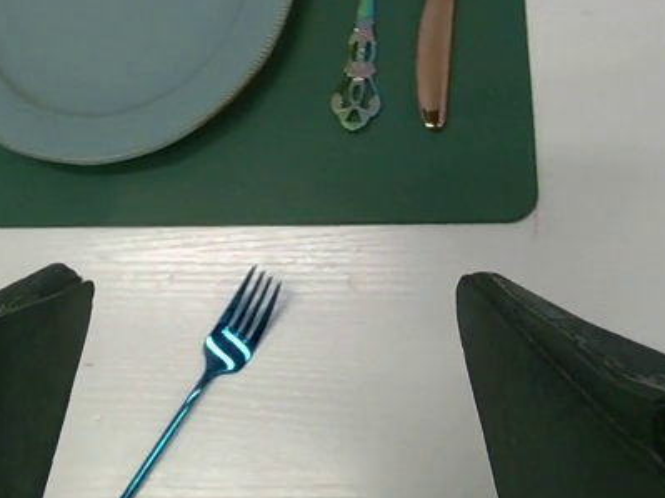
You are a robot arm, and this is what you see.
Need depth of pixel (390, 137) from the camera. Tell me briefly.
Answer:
Maybe 33.8 centimeters.
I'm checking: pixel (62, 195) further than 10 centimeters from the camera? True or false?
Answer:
true
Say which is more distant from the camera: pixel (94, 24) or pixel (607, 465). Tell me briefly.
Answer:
pixel (94, 24)
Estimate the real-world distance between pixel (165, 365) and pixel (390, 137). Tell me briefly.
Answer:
Close to 16.3 centimeters.
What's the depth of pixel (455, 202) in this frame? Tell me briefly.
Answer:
I'd estimate 33.0 centimeters.
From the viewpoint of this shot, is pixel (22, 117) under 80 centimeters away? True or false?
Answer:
true
